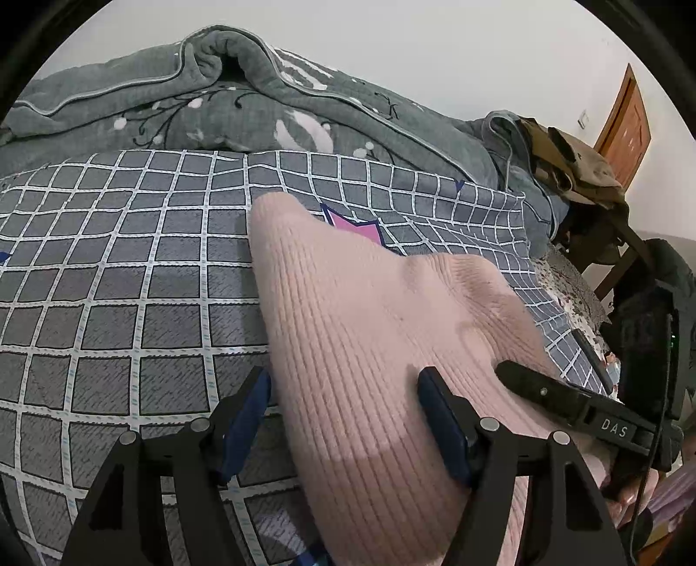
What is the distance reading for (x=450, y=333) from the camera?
0.522 feet

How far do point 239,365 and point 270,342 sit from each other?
0.030 meters

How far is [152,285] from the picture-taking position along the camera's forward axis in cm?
14.5

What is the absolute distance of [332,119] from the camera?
330mm

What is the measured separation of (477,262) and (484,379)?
113 millimetres

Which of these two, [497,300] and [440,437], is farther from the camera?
[497,300]

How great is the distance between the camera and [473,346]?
0.160m

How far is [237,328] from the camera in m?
0.151

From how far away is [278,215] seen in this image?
171mm

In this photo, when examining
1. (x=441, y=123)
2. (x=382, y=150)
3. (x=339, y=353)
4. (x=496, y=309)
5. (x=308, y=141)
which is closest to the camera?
(x=339, y=353)

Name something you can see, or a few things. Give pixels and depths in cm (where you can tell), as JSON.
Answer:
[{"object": "pink ribbed knit garment", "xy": [374, 331], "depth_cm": 12.5}, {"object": "rumpled grey-green quilt", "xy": [226, 100], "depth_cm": 25.0}, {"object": "grey checked bed sheet", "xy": [130, 270], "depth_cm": 14.4}, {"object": "wooden door", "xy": [626, 126]}]

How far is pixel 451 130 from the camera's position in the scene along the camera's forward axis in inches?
17.93

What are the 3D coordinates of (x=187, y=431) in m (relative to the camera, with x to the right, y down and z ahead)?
(-0.050, 0.041, 0.067)

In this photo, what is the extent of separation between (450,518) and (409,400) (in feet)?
0.170

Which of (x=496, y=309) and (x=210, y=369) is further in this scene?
(x=496, y=309)

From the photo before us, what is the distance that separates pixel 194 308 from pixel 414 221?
0.991ft

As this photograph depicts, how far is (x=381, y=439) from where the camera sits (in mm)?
86

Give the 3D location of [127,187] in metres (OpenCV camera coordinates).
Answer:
(-0.228, -0.121, 0.193)
